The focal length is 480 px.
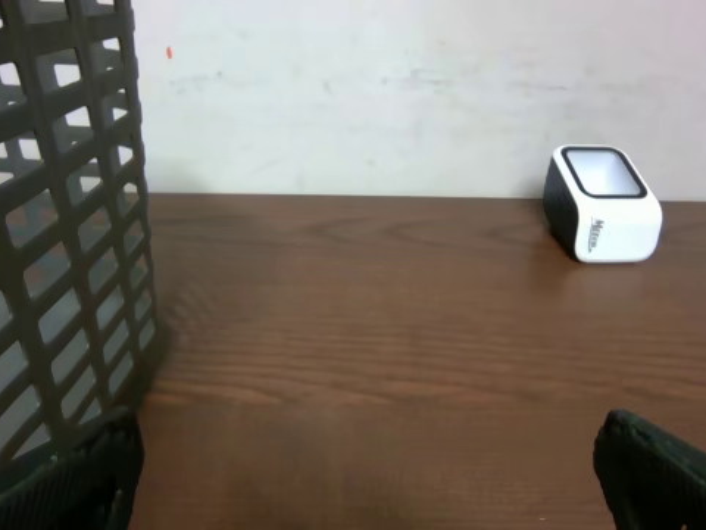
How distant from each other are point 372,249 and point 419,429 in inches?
9.02

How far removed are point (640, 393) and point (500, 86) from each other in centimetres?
36.2

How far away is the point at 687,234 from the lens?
1.767 feet

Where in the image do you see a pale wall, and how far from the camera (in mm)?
(408,89), 535 mm

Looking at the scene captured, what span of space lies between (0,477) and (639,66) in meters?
0.654

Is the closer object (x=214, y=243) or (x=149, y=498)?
(x=149, y=498)

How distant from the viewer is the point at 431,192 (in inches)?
23.80

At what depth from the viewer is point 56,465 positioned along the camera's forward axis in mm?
75

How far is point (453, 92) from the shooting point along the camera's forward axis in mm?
538

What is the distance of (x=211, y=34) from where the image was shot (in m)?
0.499

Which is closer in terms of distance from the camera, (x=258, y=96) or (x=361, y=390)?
(x=361, y=390)

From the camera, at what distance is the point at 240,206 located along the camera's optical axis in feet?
1.909

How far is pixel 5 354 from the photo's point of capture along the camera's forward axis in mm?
183

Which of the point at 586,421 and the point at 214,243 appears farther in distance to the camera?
the point at 214,243

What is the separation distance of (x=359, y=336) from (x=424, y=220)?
0.726 feet

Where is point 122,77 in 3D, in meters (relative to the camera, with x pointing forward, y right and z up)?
(0.236, -0.113, 0.092)

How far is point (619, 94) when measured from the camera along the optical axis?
0.550m

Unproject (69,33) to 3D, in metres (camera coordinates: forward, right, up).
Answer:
(0.191, -0.112, 0.092)
